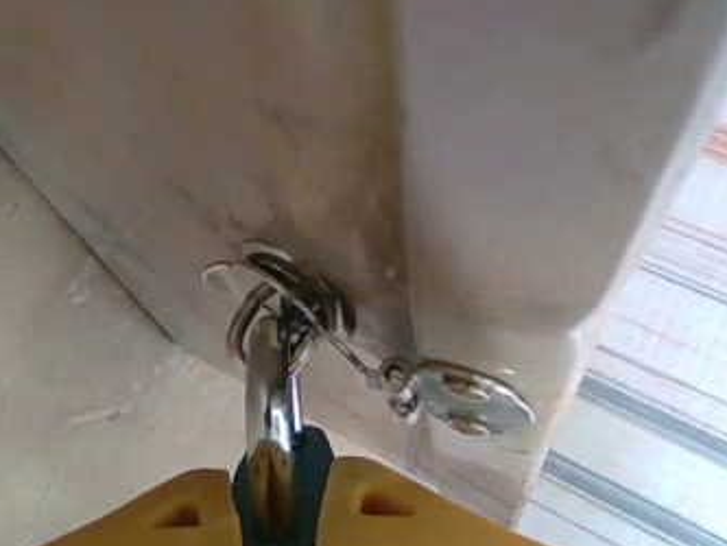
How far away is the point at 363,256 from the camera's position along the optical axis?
3.21 inches

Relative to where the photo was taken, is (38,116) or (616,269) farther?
(38,116)

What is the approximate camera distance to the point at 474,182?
0.205 feet

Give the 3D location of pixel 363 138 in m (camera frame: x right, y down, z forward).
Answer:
(0.000, -0.010, 0.063)

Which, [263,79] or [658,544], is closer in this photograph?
[263,79]

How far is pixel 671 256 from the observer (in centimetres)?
72.3

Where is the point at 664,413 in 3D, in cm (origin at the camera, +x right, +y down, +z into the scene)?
(23.6, 11.0, 71.4)

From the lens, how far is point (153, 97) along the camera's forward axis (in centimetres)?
7.5

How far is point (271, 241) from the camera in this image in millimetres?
92

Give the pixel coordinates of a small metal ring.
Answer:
[282,280]

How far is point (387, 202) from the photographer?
0.070 metres

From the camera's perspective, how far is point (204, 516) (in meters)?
0.081

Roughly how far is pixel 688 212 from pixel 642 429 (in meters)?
0.178

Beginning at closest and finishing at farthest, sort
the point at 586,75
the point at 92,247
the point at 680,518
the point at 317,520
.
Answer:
the point at 586,75 < the point at 317,520 < the point at 92,247 < the point at 680,518

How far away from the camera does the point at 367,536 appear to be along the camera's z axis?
0.254 ft

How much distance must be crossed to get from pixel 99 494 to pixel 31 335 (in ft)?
0.230
